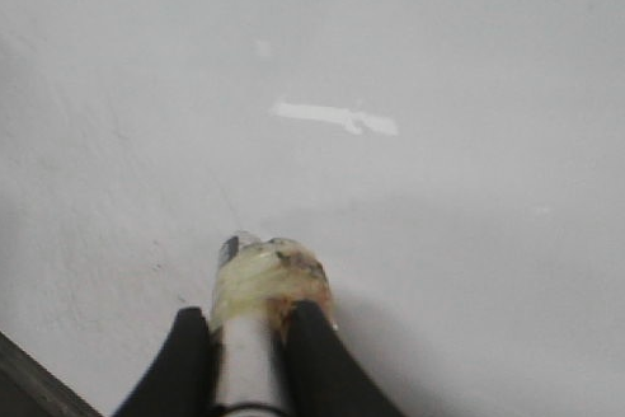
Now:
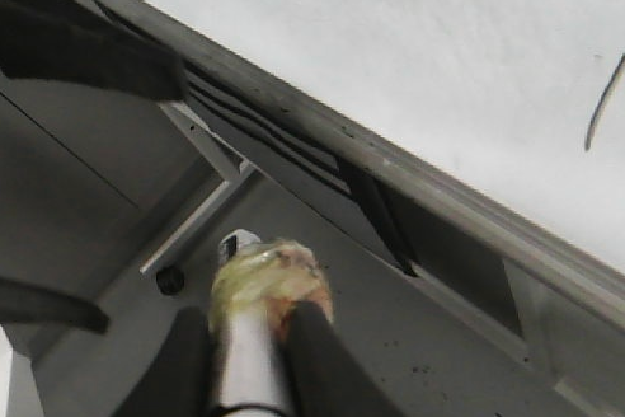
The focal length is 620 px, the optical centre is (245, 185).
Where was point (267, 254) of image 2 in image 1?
moved
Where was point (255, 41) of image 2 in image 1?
[44, 343]
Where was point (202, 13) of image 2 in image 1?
out of view
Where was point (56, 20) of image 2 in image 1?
moved
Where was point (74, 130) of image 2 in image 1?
out of view
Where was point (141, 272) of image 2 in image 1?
out of view
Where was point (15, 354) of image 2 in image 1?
out of view
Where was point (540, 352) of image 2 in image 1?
out of view
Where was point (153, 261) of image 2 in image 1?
out of view
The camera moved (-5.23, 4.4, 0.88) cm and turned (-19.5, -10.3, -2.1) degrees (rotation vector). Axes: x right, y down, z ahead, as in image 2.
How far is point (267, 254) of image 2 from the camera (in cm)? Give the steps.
Match in image 1: it moved, so can't triangulate
Depth ≈ 12.4 cm
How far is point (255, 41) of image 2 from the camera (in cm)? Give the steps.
Match in image 1: (44, 343)
Lens distortion: small
Corrected for the turn = (44, 343) rotated by (19.5, 10.3, 2.1) degrees = (164, 121)
Disparity in x = 164 - 255 = -91 px
Pixels from centre = 164 - 245 = -81 px
Depth = (focal length · move right - pixels from centre · move ahead) / disparity = (620 · (-5.23) - (-81) · 0.88) / (-91) = (-3242.6 - (-71.28)) / (-91) = -3171.32 / (-91) = 34.8 cm
